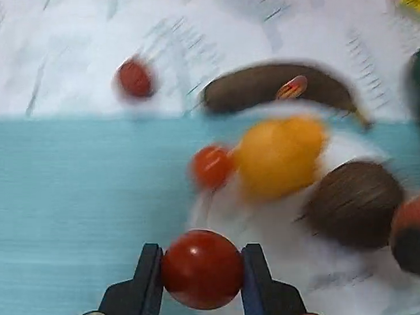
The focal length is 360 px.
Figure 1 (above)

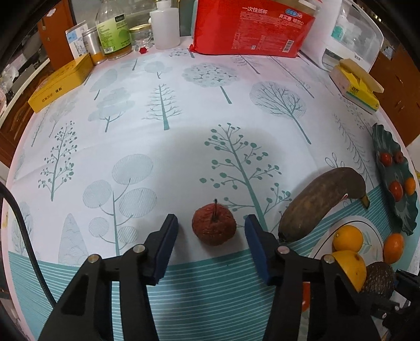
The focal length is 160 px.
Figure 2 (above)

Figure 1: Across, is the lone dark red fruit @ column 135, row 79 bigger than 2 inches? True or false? False
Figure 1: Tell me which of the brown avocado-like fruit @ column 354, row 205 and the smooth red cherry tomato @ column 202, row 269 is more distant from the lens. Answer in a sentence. Between the brown avocado-like fruit @ column 354, row 205 and the smooth red cherry tomato @ column 202, row 269, the greater distance from the camera belongs to the brown avocado-like fruit.
